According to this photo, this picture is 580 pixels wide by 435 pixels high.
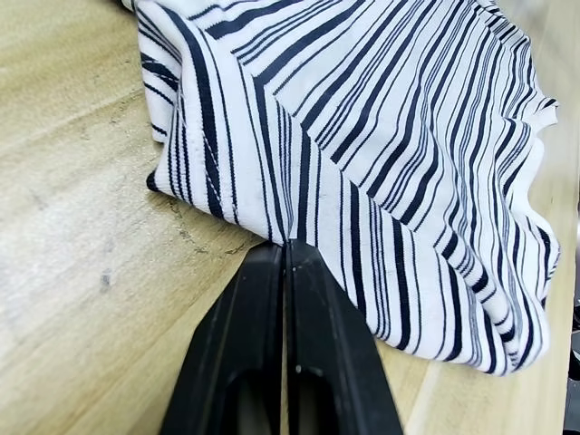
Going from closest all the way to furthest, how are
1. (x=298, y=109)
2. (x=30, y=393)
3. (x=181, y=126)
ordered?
(x=30, y=393)
(x=181, y=126)
(x=298, y=109)

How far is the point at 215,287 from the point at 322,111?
0.287ft

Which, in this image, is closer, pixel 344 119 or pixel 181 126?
pixel 181 126

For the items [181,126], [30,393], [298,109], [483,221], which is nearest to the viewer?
[30,393]

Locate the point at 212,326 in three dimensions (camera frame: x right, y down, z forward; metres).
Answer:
(-0.019, 0.023, 0.066)

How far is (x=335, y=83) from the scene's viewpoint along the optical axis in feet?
0.424

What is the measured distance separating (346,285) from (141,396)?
6.9cm

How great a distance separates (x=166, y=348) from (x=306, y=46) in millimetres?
135

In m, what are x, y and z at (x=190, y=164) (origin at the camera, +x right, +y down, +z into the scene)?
(-0.030, -0.020, 0.080)

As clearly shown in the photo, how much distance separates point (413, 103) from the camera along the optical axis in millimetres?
152

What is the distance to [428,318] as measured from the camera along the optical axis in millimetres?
116

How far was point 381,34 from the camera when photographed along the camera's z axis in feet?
0.521

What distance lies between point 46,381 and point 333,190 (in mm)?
100

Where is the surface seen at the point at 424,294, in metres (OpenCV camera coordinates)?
(0.057, 0.027, 0.118)

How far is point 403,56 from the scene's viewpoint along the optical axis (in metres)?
0.165

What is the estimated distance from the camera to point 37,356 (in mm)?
63

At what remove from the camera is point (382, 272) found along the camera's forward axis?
0.112 metres

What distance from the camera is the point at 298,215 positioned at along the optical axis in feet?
0.320

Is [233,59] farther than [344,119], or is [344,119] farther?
[344,119]

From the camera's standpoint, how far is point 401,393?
0.351 feet

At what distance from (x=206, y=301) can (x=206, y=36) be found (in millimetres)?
87

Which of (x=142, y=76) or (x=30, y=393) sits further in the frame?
(x=142, y=76)

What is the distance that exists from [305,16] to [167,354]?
154mm
